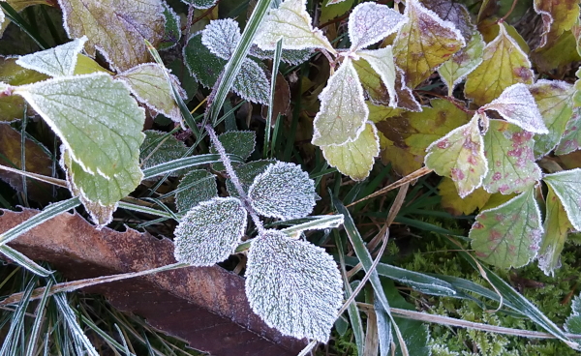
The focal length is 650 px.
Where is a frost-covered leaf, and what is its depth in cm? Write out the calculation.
Location: (92, 121)
Edges: (42, 81), (140, 171)
Apparent size = sqrt((140 - 42)**2 + (171 - 81)**2) = 133 px
Actual size ~ 5.2 cm
Distance from the camera = focal length * actual size / apparent size = 650 * 5.2 / 133 = 25.4 cm
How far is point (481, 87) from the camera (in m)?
0.349
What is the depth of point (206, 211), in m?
0.312
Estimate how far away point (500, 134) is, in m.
0.342
